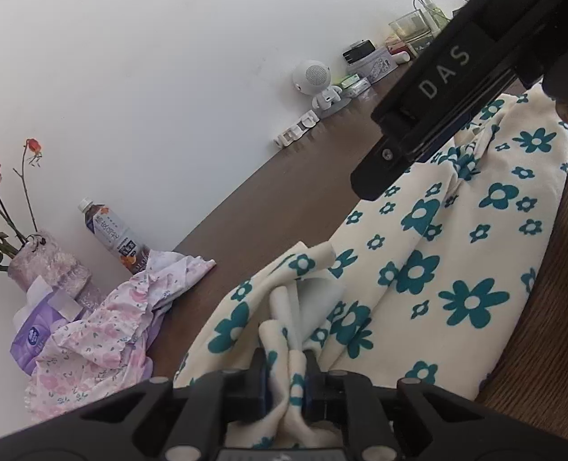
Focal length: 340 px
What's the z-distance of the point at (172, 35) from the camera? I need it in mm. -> 623 millimetres
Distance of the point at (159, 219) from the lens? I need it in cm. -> 68.4 centimetres
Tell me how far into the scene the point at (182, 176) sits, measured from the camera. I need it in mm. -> 688 millimetres
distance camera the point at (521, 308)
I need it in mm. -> 117 millimetres
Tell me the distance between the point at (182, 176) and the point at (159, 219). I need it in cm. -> 10.3 centimetres
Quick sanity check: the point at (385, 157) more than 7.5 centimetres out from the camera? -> yes
